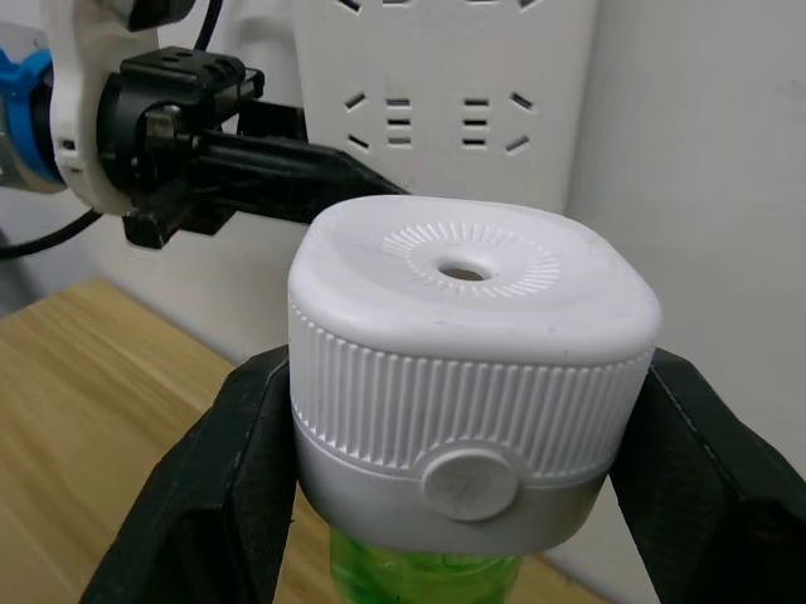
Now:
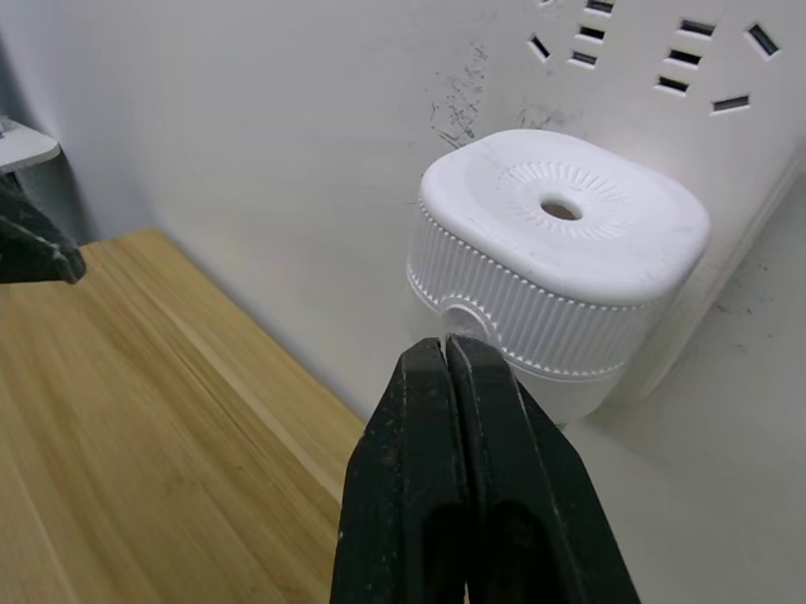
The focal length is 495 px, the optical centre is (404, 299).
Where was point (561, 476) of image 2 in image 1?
on the gripper
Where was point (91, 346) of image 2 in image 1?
[48, 392]
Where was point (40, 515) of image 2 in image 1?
[33, 548]
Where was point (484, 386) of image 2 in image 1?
on the gripper
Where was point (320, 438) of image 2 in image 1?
hidden
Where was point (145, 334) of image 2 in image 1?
[99, 371]
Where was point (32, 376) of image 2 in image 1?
out of view
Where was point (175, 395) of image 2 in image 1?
[139, 421]
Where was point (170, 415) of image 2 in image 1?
[138, 439]
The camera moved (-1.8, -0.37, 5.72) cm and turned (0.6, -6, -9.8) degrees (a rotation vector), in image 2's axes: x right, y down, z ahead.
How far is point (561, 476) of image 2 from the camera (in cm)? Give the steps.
Same point in image 1: it moves with the camera, so can't triangulate
Estimated depth ≈ 6.2 cm
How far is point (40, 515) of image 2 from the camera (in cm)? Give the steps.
Same point in image 1: (33, 548)
Lens distortion: small
Corrected for the turn = (33, 548) rotated by (-0.6, 6, 9.8) degrees = (73, 478)
Shift in y = 478 - 515 = -37 px
Pixels from centre = 478 - 299 = 179 px
Depth = (focal length × move down - pixels from centre × move ahead) / shift = (495 × (-0.37) - 179 × 5.72) / (-37) = (-183.15 - 1023.88) / (-37) = -1207.03 / (-37) = 32.6 cm
